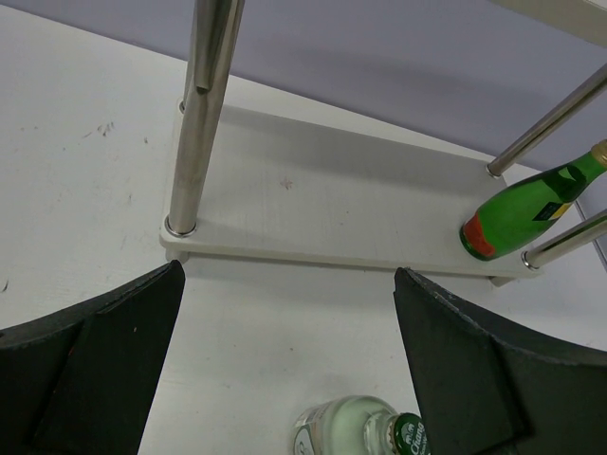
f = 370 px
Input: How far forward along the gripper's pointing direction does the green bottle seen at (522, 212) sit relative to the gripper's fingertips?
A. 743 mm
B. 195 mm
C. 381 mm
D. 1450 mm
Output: B.
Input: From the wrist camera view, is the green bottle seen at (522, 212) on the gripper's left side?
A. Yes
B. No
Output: B.
